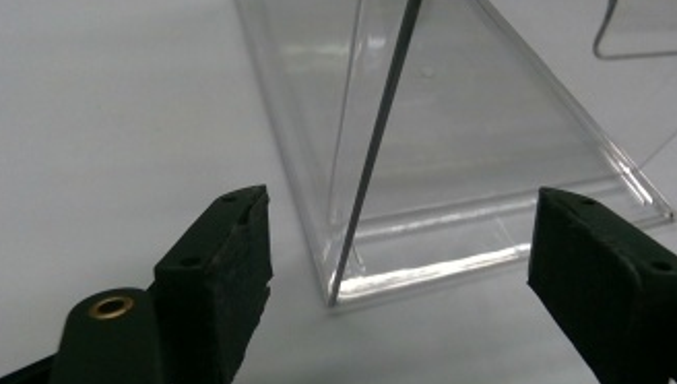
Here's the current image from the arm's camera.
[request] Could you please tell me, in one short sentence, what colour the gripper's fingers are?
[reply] The gripper's fingers are black.
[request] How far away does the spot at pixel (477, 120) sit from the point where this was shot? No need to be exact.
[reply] Around 21 centimetres.
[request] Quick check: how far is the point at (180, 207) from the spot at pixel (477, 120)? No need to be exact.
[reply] Around 14 centimetres.
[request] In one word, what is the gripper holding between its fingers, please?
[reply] Nothing
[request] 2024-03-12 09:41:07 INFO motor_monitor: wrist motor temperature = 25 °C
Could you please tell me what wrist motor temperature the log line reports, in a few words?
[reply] 25 °C
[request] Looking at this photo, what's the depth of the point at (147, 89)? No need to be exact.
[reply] Around 20 centimetres.
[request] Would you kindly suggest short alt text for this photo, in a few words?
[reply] Clear plastic object between open gripper fingers
